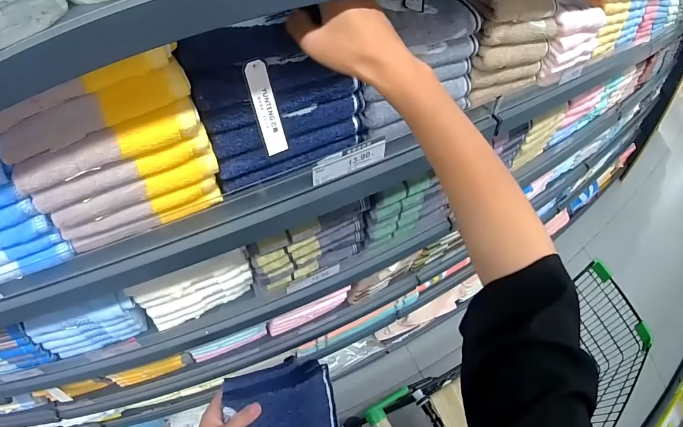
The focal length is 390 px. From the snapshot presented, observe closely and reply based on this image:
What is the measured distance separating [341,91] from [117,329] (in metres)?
0.512

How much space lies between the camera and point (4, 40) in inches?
6.36

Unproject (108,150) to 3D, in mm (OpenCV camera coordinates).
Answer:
(-206, -54, 299)

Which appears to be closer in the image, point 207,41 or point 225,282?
point 207,41

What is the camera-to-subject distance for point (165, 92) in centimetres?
30.7

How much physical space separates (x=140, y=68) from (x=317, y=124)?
21.2 centimetres

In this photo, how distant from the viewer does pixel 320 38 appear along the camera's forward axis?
0.292 metres

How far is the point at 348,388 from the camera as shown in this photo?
1540mm

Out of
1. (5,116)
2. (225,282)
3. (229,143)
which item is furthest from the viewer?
(225,282)

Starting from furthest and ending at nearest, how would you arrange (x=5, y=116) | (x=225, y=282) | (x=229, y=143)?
1. (x=225, y=282)
2. (x=229, y=143)
3. (x=5, y=116)

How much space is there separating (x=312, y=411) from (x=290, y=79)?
1.385 ft

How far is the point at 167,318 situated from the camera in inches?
23.47

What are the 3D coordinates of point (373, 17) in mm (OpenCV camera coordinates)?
(33, -159, 295)

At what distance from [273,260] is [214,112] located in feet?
0.957

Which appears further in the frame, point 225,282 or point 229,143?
point 225,282

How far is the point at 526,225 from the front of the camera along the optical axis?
0.288 meters

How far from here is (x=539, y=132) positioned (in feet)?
2.633

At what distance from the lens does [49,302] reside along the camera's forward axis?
0.405m

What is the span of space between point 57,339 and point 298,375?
1.336 feet

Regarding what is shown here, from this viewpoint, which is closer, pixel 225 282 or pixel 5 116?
pixel 5 116

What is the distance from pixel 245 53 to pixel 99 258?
11.58 inches

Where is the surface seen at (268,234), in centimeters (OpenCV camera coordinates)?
(-9.8, 2.9, 52.3)

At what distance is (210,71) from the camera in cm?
32.6
